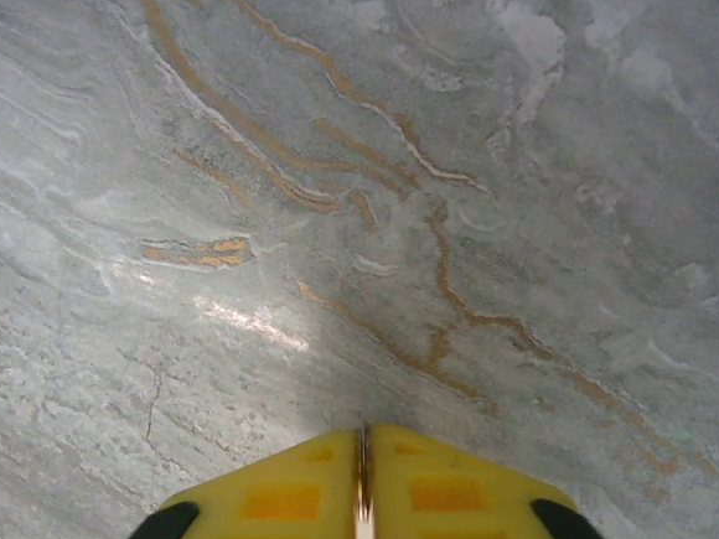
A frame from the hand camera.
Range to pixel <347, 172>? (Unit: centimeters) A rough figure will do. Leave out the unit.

9

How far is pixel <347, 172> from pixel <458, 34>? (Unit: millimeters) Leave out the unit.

30

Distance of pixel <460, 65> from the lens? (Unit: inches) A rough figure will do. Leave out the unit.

3

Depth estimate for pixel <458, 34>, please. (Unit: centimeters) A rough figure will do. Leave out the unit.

8

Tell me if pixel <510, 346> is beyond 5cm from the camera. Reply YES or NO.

YES

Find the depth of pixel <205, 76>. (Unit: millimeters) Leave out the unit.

89

